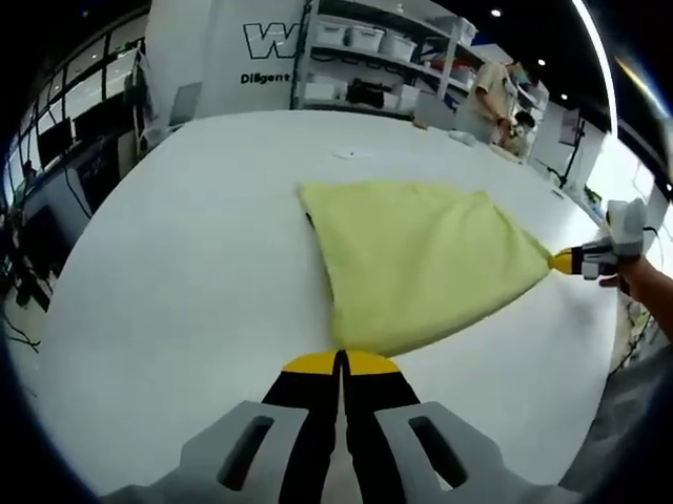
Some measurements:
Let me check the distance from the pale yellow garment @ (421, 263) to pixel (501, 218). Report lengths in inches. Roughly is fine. 9 inches
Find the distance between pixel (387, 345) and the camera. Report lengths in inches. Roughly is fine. 5 inches
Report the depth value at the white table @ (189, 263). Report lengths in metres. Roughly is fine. 0.17 metres
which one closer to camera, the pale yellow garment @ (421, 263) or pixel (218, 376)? pixel (218, 376)
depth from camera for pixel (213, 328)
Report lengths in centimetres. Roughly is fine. 13 centimetres
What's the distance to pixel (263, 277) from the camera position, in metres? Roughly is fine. 0.17 metres
